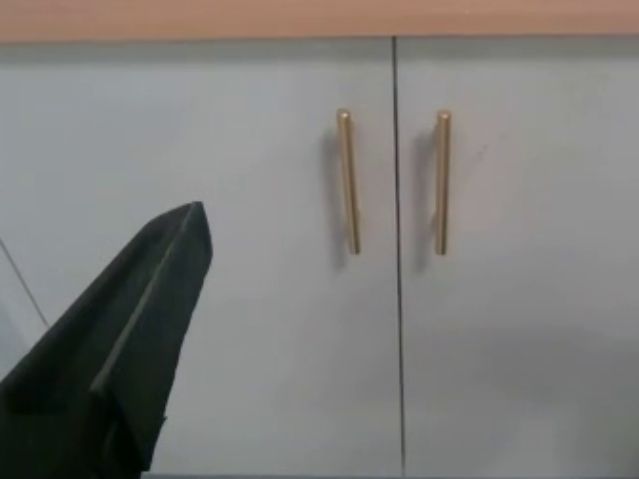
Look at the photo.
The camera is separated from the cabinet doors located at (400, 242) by 590mm.
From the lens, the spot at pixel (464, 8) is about 459mm away.
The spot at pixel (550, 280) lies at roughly 605mm from the camera.
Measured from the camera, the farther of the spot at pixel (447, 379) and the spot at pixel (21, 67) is the spot at pixel (447, 379).
